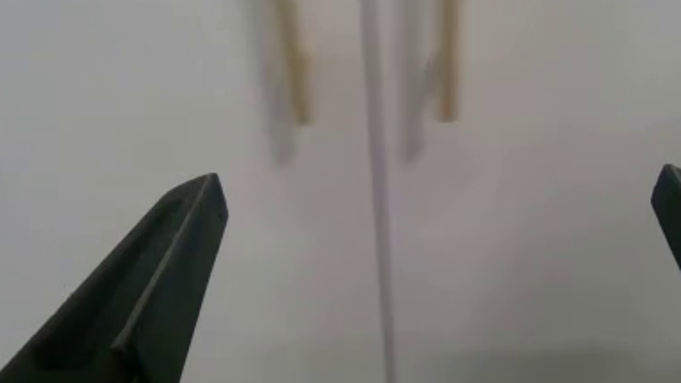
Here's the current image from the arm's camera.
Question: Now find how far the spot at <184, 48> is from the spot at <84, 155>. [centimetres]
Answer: 10.5 cm.

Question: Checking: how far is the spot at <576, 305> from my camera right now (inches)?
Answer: 18.1 in.

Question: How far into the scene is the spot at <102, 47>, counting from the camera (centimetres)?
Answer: 32.5 cm.

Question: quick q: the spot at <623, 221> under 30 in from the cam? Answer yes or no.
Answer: Yes.

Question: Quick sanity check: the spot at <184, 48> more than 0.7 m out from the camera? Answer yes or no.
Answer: No.

